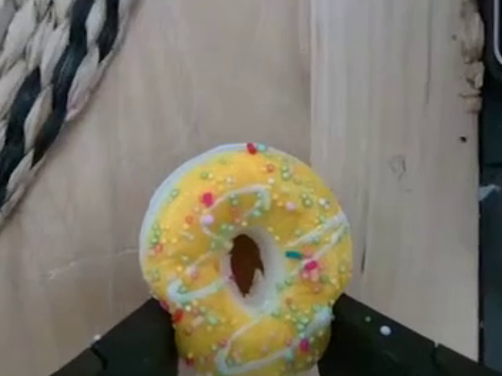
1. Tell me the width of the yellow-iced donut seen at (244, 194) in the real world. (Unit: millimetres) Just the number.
40
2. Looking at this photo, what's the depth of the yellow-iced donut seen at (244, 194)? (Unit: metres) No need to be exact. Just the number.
0.09
